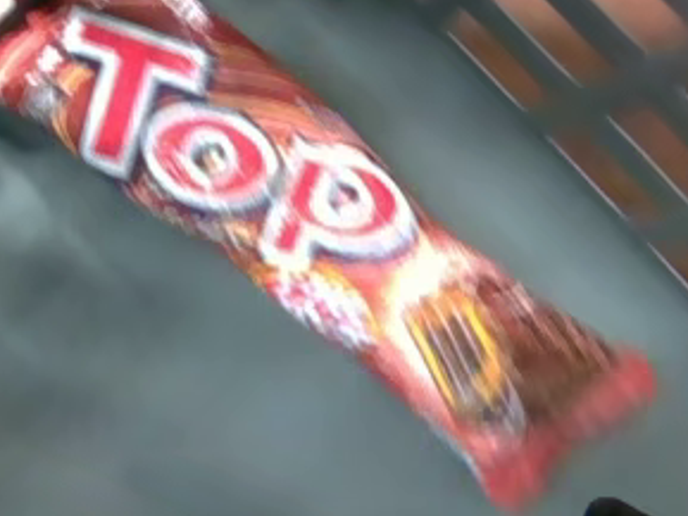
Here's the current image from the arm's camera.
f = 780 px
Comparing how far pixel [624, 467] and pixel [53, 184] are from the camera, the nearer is pixel [53, 184].
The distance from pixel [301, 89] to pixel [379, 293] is 5.3 centimetres.
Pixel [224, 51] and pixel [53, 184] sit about 5.7 centimetres from each other.
